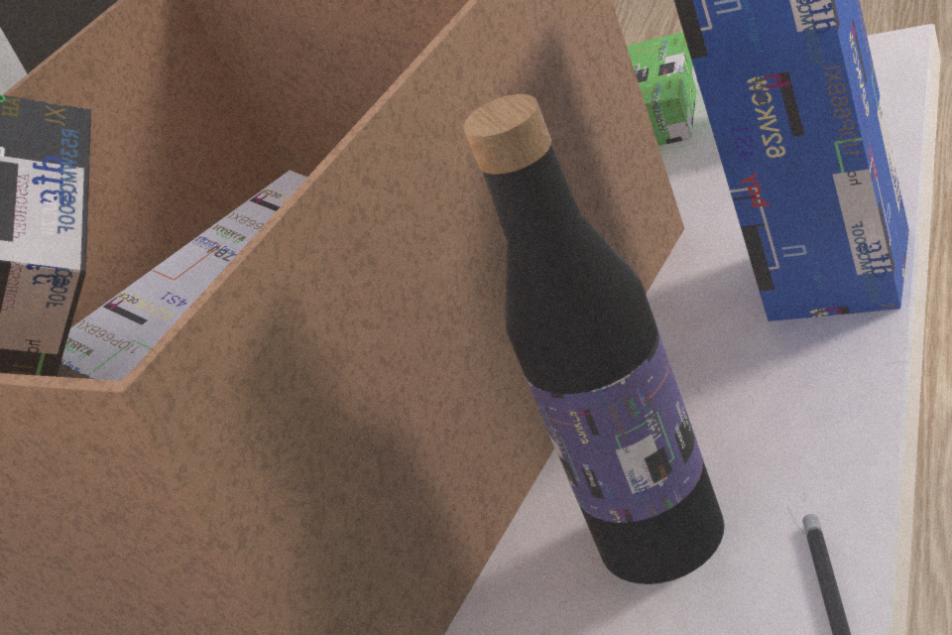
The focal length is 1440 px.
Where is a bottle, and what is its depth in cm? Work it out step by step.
Pixel: (594, 360)
Opposite edges: (520, 366), (651, 312)
Size in pixels = sqrt((651 - 520)^2 + (366 - 312)^2) = 142 px
Physical size: about 5.8 cm
Distance = focal length * physical size / size in pixels = 1440 * 5.8 / 142 = 58.8 cm
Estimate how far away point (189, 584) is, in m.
0.577
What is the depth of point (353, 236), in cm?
60.9
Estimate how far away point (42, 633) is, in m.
0.681
